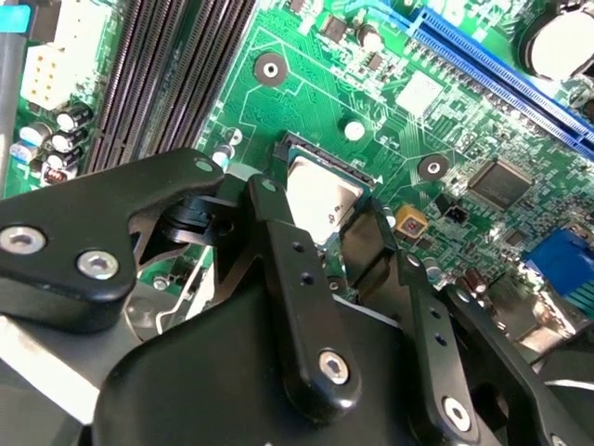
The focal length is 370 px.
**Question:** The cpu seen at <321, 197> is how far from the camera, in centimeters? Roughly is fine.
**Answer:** The camera is 15cm from the cpu seen at <321, 197>.

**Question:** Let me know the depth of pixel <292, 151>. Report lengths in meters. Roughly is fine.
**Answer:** Approximately 0.14m.

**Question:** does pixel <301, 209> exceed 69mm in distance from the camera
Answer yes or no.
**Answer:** Yes.

